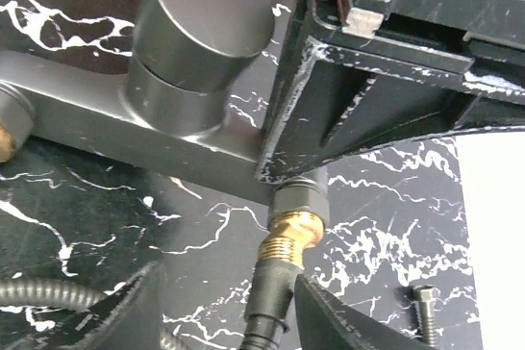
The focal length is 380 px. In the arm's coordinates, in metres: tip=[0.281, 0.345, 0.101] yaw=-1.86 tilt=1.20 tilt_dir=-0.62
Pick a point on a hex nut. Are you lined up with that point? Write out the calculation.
Hex nut: at (10, 111)
Spot straight below the gripper: (130, 289)
Offset right in the image ≈ -0.074 m
Offset up in the image ≈ 0.071 m
Image right, in the arm's axes = (cos(yaw), sin(yaw)) = (cos(-1.86), sin(-1.86)) = (-0.285, -0.958)
Image up, in the arm's axes = (-sin(yaw), cos(yaw)) = (0.958, -0.285)
Move = offset right * image right + offset up * image up = -0.074 * (-0.285, -0.958) + 0.071 * (0.958, -0.285) = (0.089, 0.051) m
Goal = tip + move = (0.281, 0.345) + (0.089, 0.051) = (0.370, 0.396) m
Distance to move = sqrt(0.089^2 + 0.051^2) = 0.103 m
Lined up (within 0.02 m)? 0.103 >= 0.02, so no
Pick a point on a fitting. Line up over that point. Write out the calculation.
Fitting: at (296, 231)
Spot straight below the gripper: (130, 289)
Offset right in the image ≈ 0.035 m
Offset up in the image ≈ 0.023 m
Image right, in the arm's axes = (cos(yaw), sin(yaw)) = (cos(-1.86), sin(-1.86)) = (-0.285, -0.958)
Image up, in the arm's axes = (-sin(yaw), cos(yaw)) = (0.958, -0.285)
Move = offset right * image right + offset up * image up = 0.035 * (-0.285, -0.958) + 0.023 * (0.958, -0.285) = (0.012, -0.040) m
Goal = tip + move = (0.281, 0.345) + (0.012, -0.040) = (0.293, 0.305) m
Distance to move = sqrt(0.012^2 + (-0.040)^2) = 0.042 m
Lined up already (within 0.02 m)? 0.042 >= 0.02, so no
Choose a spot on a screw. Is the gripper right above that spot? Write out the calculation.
Screw: at (424, 293)
Spot straight below the gripper: (130, 289)
Offset right in the image ≈ 0.324 m
Offset up in the image ≈ 0.004 m
Image right, in the arm's axes = (cos(yaw), sin(yaw)) = (cos(-1.86), sin(-1.86)) = (-0.285, -0.958)
Image up, in the arm's axes = (-sin(yaw), cos(yaw)) = (0.958, -0.285)
Move = offset right * image right + offset up * image up = 0.324 * (-0.285, -0.958) + 0.004 * (0.958, -0.285) = (-0.089, -0.312) m
Goal = tip + move = (0.281, 0.345) + (-0.089, -0.312) = (0.192, 0.033) m
Distance to move = sqrt((-0.089)^2 + (-0.312)^2) = 0.324 m
Lined up (within 0.02 m)? 0.324 >= 0.02, so no
